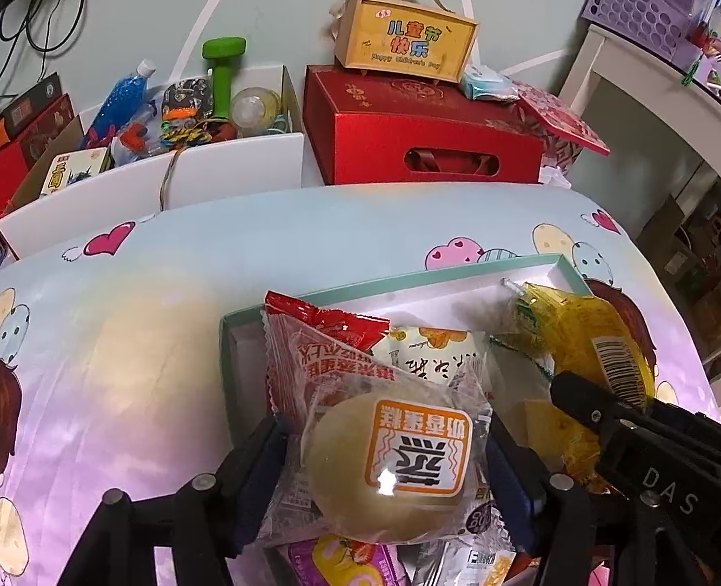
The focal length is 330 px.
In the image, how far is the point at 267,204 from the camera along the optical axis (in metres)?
0.294

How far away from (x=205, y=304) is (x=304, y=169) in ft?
0.854

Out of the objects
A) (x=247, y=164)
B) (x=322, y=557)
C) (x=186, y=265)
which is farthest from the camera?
(x=247, y=164)

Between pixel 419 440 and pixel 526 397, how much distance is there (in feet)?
0.513

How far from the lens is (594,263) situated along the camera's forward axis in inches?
11.64

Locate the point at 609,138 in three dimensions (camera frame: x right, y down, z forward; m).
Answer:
(0.758, -0.516, 0.743)

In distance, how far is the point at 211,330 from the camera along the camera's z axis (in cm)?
21.0

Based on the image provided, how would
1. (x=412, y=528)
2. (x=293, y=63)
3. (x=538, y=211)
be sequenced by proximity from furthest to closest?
(x=293, y=63) > (x=538, y=211) > (x=412, y=528)

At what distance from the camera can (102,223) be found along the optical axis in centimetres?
28.1

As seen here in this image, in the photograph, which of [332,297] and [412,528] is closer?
[412,528]

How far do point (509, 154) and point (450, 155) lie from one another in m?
0.099

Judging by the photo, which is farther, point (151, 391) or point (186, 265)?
point (186, 265)

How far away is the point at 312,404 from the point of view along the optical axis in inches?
3.97

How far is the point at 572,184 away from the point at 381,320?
1058 millimetres

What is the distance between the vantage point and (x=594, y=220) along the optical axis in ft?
1.165

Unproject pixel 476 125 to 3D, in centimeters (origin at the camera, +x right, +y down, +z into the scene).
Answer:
(15.2, -23.1, 39.0)

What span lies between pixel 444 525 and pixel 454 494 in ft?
0.038

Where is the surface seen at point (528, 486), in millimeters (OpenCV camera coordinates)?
(41, 47, 64)

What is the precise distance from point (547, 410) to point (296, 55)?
2.027ft

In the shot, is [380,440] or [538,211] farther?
[538,211]

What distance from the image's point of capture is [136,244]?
0.246 m

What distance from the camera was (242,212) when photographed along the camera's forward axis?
0.285 m

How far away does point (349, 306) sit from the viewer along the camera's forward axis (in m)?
0.220
